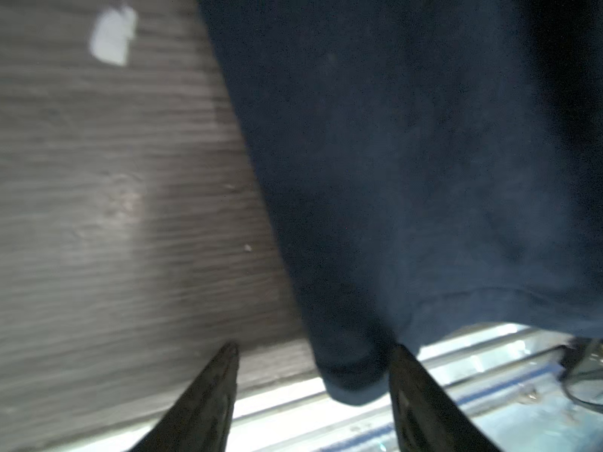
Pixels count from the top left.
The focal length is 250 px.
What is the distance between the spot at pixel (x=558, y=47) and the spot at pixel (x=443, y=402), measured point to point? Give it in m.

0.089 m

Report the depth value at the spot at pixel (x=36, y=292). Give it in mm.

69 mm

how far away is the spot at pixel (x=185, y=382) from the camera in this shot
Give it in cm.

9.8 cm

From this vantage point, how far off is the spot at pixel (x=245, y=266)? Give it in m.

0.083 m

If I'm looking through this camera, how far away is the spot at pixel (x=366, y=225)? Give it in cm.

7.9 cm

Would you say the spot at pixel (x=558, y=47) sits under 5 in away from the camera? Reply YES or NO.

YES

